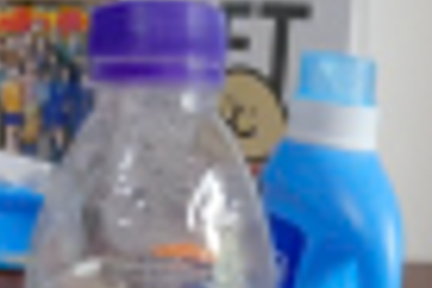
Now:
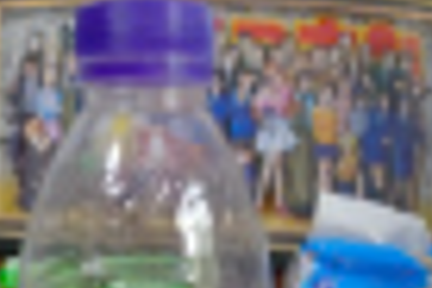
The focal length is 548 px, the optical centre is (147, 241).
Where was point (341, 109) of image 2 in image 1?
[27, 83]
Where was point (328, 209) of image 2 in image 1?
out of view
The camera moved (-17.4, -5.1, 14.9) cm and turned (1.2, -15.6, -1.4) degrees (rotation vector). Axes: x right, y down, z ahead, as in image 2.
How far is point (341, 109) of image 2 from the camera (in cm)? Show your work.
Same point in image 1: (27, 83)
Lens distortion: too large to triangulate
Depth by eye ≈ 57.0 cm
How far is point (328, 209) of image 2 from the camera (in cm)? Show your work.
Same point in image 1: out of view, so can't triangulate
Depth by eye ≈ 43.7 cm
